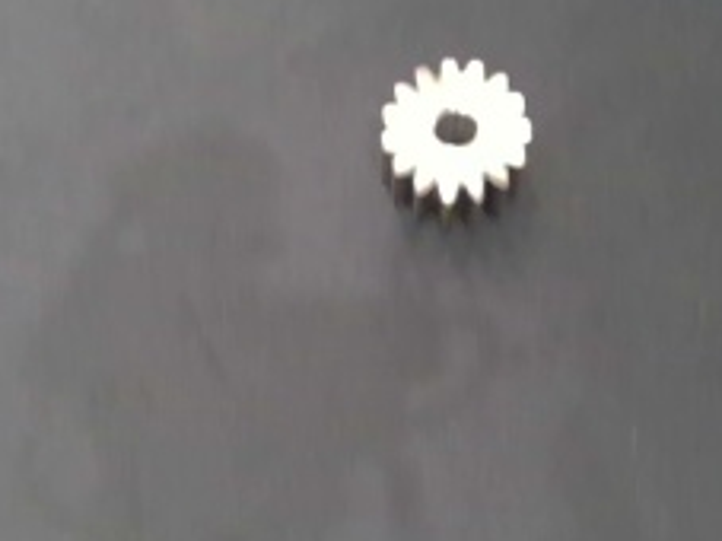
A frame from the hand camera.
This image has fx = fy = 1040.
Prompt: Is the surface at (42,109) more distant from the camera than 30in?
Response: No.

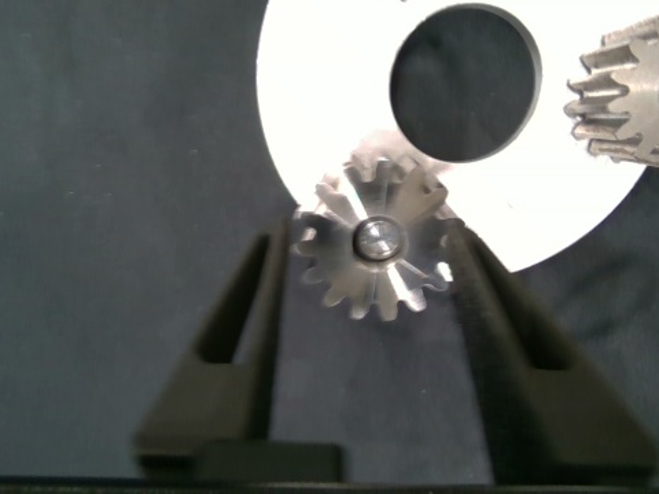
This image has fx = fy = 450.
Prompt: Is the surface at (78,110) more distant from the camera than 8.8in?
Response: No.

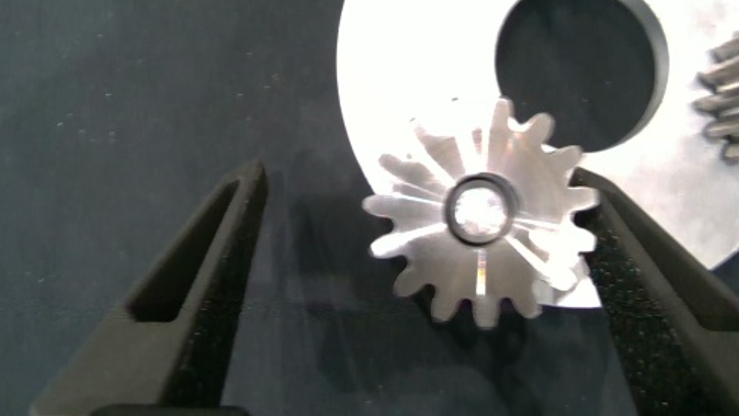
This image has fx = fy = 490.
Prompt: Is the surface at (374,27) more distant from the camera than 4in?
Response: Yes.

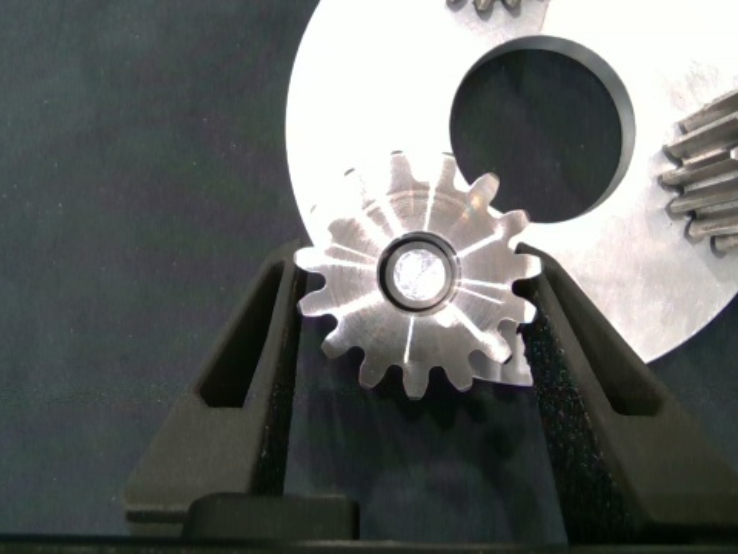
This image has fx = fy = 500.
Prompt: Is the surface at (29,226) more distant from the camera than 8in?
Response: No.

